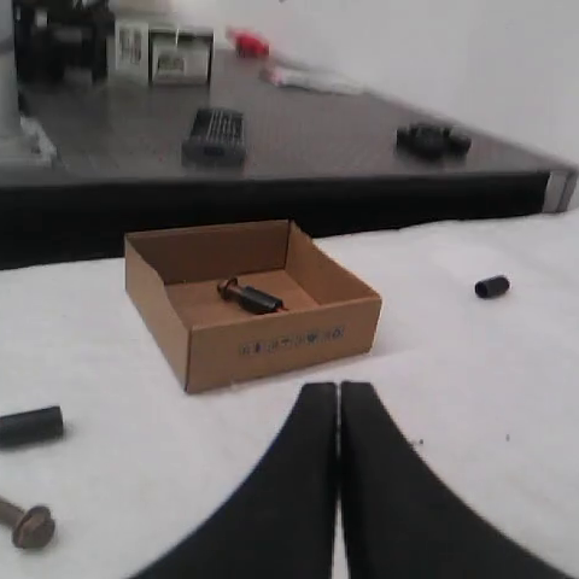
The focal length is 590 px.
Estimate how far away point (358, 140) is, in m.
0.84
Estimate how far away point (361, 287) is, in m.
0.47
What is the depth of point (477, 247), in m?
0.68
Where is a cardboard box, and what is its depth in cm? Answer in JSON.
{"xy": [285, 350], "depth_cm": 40.3}
